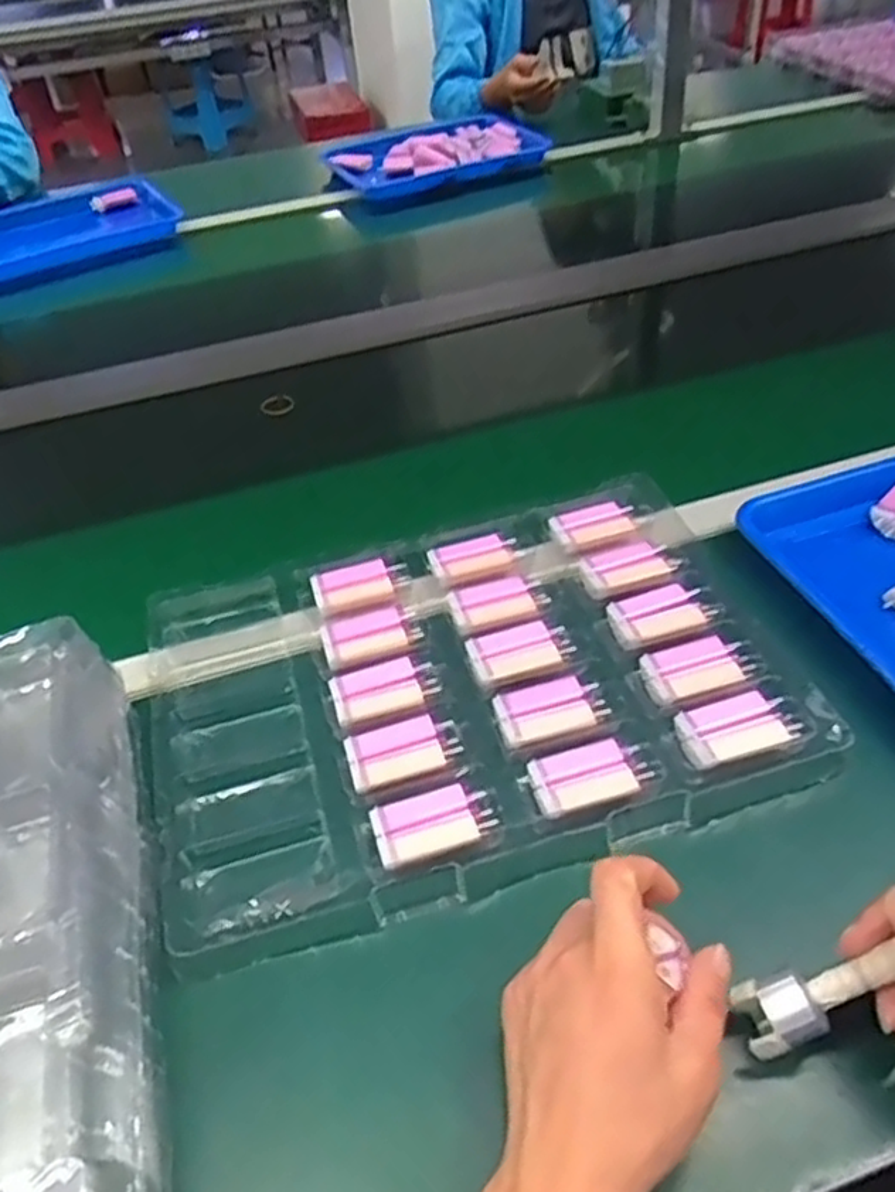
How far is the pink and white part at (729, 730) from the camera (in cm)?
52.1
